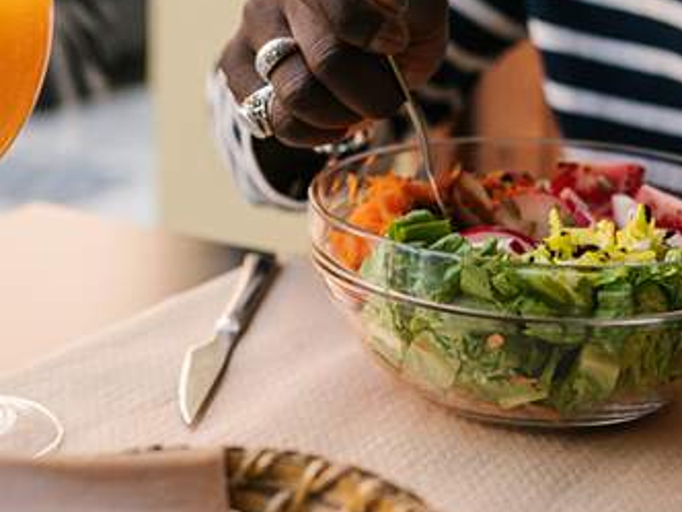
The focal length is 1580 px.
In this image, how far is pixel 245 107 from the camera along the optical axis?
112 centimetres

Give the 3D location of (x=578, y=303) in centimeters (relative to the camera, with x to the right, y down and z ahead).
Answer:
(13, 3, 85)

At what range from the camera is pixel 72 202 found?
2297 mm

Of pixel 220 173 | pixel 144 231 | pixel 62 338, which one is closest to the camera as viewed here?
pixel 62 338

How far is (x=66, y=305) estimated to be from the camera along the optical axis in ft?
3.61

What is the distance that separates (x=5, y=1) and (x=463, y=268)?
0.29 meters

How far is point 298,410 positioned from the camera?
0.92 metres

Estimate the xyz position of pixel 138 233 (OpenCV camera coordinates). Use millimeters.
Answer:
(-157, -17, 1245)

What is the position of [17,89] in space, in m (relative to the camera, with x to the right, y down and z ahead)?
(-0.18, -0.09, 0.91)

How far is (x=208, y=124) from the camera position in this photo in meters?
2.31

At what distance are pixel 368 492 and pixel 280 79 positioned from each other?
47 cm

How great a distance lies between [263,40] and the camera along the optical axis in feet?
3.62

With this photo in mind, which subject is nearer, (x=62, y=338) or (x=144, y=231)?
(x=62, y=338)

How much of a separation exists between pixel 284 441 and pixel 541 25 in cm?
82

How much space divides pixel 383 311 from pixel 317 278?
239 mm

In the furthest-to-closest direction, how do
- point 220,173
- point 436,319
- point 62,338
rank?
point 220,173 > point 62,338 > point 436,319

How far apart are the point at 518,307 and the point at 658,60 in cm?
76

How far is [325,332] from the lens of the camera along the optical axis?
1.04 m

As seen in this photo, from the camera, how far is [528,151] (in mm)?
1175

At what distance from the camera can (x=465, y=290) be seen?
86 centimetres

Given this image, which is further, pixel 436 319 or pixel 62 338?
pixel 62 338

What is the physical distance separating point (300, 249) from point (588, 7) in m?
0.79
